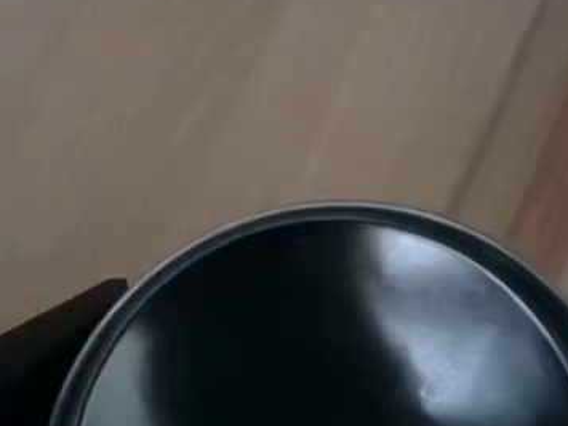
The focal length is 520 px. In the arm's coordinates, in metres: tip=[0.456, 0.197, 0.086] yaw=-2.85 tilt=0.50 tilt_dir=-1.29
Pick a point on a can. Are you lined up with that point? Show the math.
Can: at (343, 361)
Where the gripper would land: (305, 311)
Offset right in the image ≈ 0.001 m
Offset up in the image ≈ -0.006 m
Image right, in the arm's axes = (cos(yaw), sin(yaw)) = (cos(-2.85), sin(-2.85)) = (-0.958, -0.287)
Image up, in the arm's axes = (-sin(yaw), cos(yaw)) = (0.287, -0.958)
Move = offset right · image right + offset up · image up = 0.001 · (-0.958, -0.287) + (-0.006) · (0.287, -0.958) = (-0.003, 0.005) m
New position = tip + move = (0.456, 0.197) + (-0.003, 0.005) = (0.453, 0.202) m
Length of the move = √((-0.003)² + 0.005²) = 0.006 m
Lined up (within 0.02 m)? 0.006 < 0.02, so yes
